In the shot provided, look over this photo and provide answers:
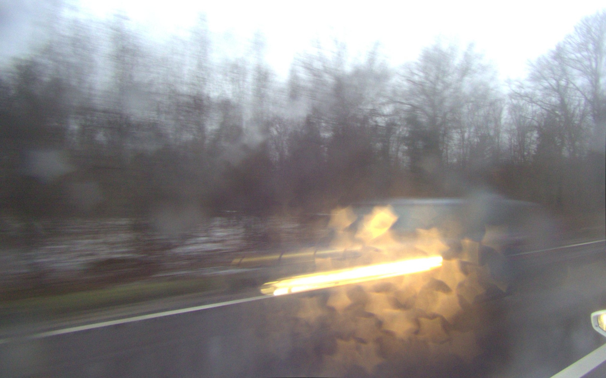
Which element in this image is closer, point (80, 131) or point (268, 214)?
point (80, 131)

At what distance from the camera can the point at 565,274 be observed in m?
4.97

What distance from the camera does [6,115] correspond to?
25.4 feet

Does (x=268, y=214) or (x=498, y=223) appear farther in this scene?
(x=268, y=214)

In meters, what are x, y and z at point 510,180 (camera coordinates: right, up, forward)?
(14.36, 0.76, 21.76)

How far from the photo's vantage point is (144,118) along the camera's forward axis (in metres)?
9.89

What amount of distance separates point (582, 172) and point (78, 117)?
3851 centimetres

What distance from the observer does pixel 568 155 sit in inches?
1201

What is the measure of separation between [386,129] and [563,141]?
1549 centimetres

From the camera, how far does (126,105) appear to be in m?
8.73

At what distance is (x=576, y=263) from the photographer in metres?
5.08

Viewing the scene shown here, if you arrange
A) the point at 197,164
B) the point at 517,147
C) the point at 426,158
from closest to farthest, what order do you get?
the point at 197,164 → the point at 426,158 → the point at 517,147

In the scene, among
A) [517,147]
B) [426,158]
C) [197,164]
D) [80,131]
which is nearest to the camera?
[80,131]

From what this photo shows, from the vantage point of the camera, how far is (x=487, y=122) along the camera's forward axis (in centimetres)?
2167

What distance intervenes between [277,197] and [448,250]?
8585 mm

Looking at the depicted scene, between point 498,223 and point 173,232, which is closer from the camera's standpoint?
point 498,223

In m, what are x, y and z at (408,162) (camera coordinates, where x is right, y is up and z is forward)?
(6.66, 1.77, 20.09)

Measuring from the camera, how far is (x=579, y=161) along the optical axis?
1017 inches

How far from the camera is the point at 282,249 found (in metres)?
13.6

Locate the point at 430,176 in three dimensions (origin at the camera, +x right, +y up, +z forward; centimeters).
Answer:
(738, 82, 1836)

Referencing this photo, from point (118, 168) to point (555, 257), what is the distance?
11621 mm

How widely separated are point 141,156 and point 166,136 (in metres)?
1.51

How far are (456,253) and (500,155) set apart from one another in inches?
1050
